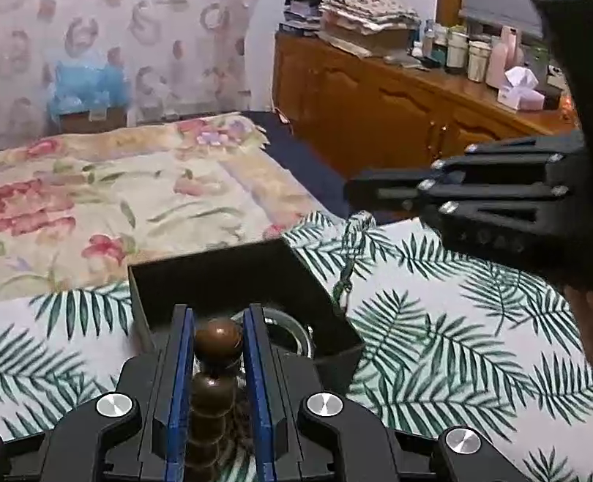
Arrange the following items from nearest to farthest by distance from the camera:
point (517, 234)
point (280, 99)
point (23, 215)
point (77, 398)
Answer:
point (517, 234) → point (77, 398) → point (23, 215) → point (280, 99)

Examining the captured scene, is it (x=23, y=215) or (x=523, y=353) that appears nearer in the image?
(x=523, y=353)

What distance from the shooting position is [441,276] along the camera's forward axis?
0.449m

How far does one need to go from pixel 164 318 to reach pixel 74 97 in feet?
5.873

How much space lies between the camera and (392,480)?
0.065 metres

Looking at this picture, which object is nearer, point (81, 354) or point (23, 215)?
point (81, 354)

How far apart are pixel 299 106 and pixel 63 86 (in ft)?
3.753

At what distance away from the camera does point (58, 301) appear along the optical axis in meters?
0.341

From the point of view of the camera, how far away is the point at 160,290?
0.330 meters

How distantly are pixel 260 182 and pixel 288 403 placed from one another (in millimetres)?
1142

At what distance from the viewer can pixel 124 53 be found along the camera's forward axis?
1837 mm

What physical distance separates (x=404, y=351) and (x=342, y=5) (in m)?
1.735

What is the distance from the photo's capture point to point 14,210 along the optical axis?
93.7 centimetres

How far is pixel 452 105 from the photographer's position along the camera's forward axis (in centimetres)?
142.5

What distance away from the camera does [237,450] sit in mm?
267

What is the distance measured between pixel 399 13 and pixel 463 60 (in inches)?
12.91

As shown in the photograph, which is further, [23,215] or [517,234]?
[23,215]

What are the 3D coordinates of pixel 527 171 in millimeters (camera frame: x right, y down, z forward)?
(117, -32, 202)

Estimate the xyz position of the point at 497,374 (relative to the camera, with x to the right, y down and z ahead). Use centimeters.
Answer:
(17.4, 11.4, 34.6)

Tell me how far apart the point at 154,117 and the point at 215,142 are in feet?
2.716

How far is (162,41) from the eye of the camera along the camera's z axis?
1889mm

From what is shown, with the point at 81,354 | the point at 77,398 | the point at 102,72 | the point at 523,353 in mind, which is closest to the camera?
the point at 77,398

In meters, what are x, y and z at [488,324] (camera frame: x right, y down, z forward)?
(0.184, 0.080, 0.396)
